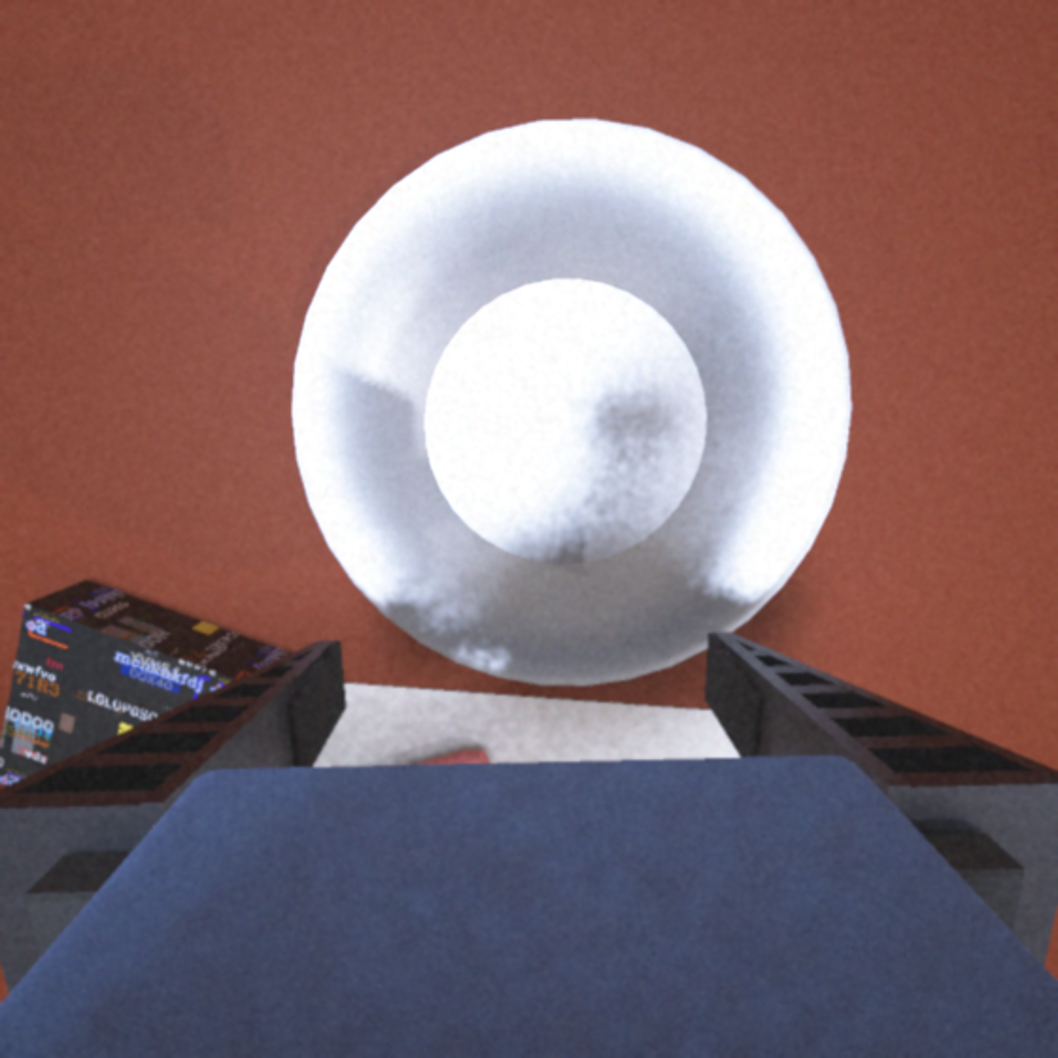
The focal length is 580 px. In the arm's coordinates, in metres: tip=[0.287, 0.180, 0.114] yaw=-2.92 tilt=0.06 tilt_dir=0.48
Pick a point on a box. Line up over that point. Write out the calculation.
Box: at (108, 671)
Where the gripper would land: (534, 591)
Error right in the picture ≈ -0.121 m
Error up in the picture ≈ -0.018 m
Picture right, in the arm's axes = (cos(yaw), sin(yaw)) = (cos(-2.92), sin(-2.92)) = (-0.976, -0.220)
Picture up, in the arm's axes = (-sin(yaw), cos(yaw)) = (0.220, -0.976)
Move = error right × picture right + error up × picture up = -0.121 × (-0.976, -0.220) + (-0.018) × (0.220, -0.976) = (0.114, 0.044) m
Goal = tip + move = (0.287, 0.180) + (0.114, 0.044) = (0.401, 0.224) m
Length of the move = √(0.114² + 0.044²) = 0.122 m
Lined up already (within 0.02 m)? 0.122 ≥ 0.02, so no
